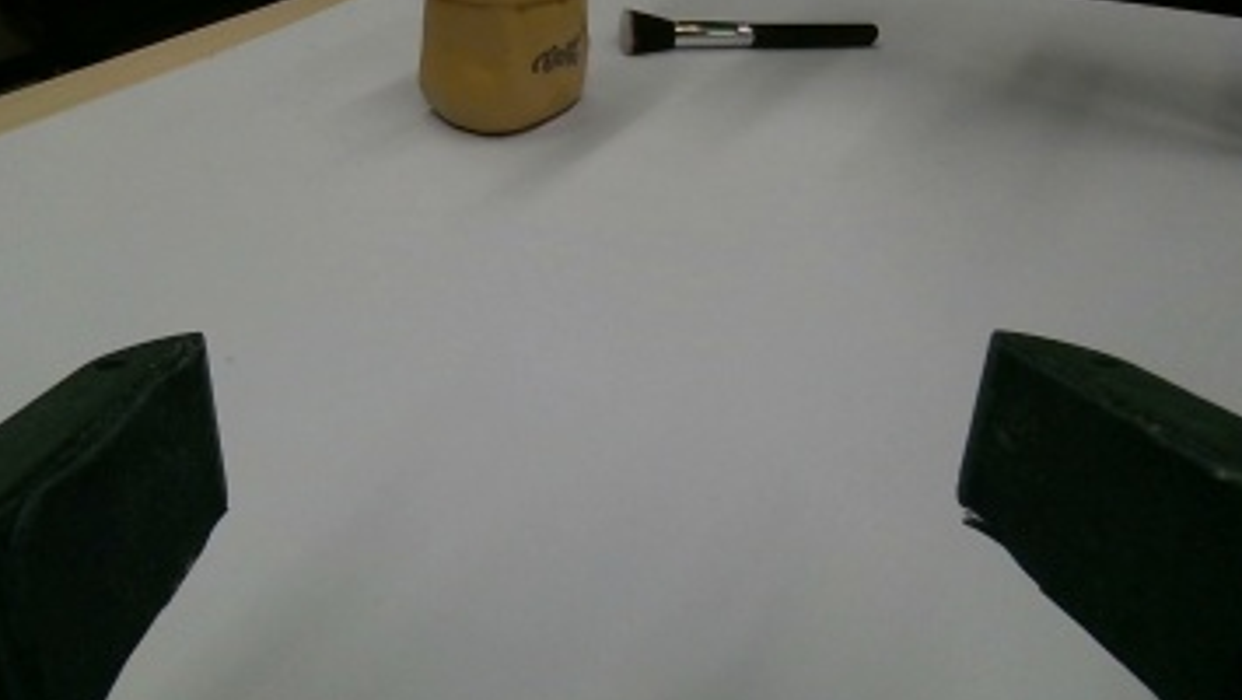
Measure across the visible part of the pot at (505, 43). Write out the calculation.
Physical size ≈ 7.6 cm
Edge pixels: (421, 36), (586, 36)
Size in pixels = 586 − 421 = 165 px
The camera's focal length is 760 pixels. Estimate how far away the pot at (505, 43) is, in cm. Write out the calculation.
Depth = focal length × physical size ÷ size in pixels = 760 × 7.6 ÷ 165 = 35.0 cm
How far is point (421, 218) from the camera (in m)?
0.312
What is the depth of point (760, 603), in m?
0.186
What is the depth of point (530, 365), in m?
0.249
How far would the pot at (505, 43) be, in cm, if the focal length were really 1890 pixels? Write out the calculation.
Depth = focal length × physical size ÷ size in pixels = 1890 × 7.6 ÷ 165 = 87.1 cm
